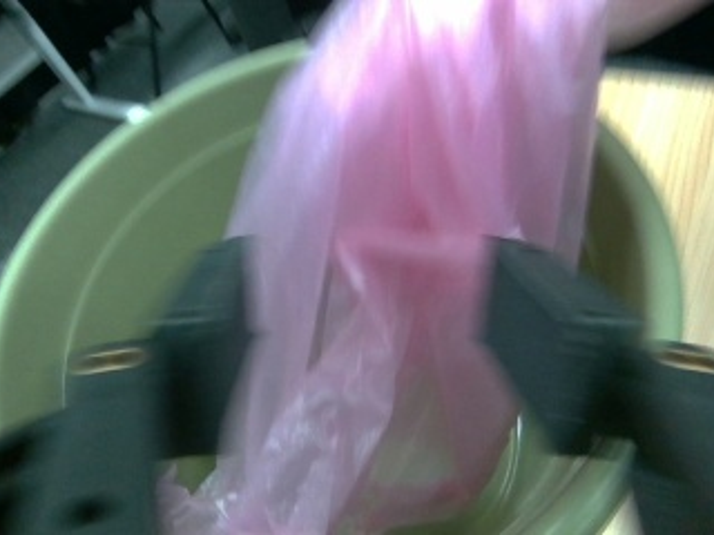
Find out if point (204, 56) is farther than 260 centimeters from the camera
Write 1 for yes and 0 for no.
0
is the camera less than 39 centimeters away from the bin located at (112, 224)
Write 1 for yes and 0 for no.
1
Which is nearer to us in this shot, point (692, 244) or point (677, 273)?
Point (677, 273).
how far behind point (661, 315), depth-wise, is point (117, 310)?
10.7 centimeters.
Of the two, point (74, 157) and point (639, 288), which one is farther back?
Point (74, 157).
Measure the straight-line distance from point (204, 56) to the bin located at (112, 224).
188.8 centimeters.
